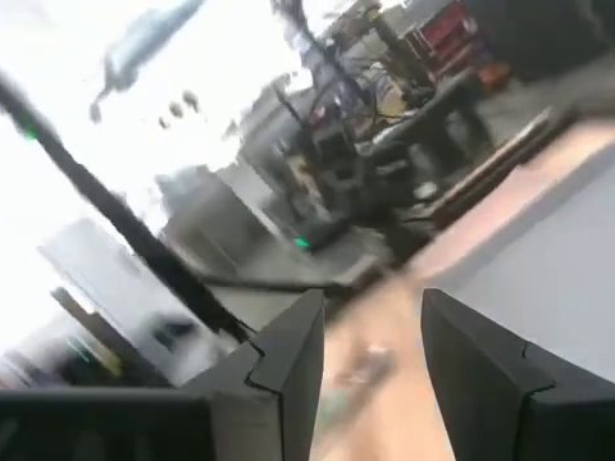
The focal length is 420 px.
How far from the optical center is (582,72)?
3742 millimetres

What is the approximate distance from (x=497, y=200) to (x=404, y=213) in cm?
16.4

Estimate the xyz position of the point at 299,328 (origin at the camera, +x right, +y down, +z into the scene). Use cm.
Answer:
(-0.1, 1.9, 8.0)

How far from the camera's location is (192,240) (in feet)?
15.753

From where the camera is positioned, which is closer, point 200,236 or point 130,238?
point 130,238

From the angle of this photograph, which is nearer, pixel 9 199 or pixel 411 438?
pixel 411 438

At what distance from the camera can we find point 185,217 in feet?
15.518

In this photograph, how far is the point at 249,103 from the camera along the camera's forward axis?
4205 millimetres

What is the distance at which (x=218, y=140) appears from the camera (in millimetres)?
4333

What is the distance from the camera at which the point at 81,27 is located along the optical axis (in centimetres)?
376.6

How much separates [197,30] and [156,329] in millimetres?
2922

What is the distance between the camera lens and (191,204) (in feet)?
15.385

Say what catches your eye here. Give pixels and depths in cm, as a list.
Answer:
- tray (614,243): 36.6 cm

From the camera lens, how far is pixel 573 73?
3.805 meters

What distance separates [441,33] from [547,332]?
4.531 metres

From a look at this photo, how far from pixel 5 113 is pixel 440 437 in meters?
0.801

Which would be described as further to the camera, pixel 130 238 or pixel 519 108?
pixel 519 108

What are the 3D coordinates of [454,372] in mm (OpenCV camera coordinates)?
(29, 28, 81)
